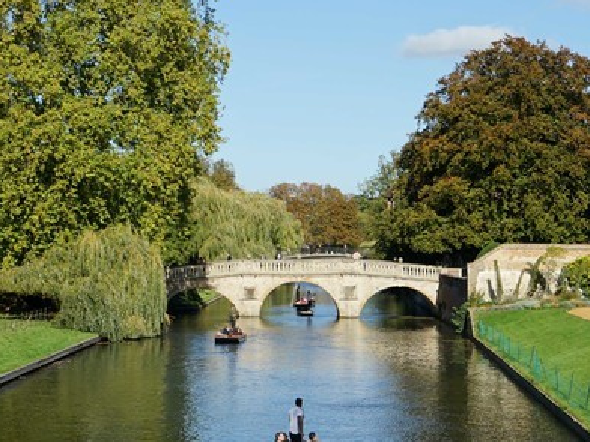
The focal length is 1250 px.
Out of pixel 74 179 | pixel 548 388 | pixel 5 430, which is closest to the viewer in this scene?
pixel 5 430

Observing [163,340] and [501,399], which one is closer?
[501,399]

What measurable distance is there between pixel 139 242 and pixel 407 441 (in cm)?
2953

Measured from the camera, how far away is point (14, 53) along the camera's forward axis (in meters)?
64.5

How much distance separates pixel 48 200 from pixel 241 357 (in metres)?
12.8

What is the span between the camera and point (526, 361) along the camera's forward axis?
190ft

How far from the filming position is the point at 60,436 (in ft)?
132

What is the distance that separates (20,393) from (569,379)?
21.3 metres

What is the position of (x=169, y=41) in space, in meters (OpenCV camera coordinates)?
(-7.05, -10.08, 69.39)

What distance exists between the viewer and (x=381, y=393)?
167 feet

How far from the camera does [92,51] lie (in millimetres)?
66877

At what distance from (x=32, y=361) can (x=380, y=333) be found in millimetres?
28282

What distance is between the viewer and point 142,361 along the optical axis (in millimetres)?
60578

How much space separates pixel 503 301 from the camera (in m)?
80.5

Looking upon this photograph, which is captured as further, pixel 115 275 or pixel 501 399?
pixel 115 275

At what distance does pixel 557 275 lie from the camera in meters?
80.9

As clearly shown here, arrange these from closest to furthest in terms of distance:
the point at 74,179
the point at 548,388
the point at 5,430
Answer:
the point at 5,430
the point at 548,388
the point at 74,179

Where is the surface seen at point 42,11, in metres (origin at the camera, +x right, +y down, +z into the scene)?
(-13.90, -11.55, 67.83)

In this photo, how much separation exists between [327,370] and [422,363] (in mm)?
5724

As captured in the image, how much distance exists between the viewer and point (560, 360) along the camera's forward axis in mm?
56459

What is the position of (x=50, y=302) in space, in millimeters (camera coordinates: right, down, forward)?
(-14936, 4966, 76513)

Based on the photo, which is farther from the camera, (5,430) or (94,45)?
(94,45)

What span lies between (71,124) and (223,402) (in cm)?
2211
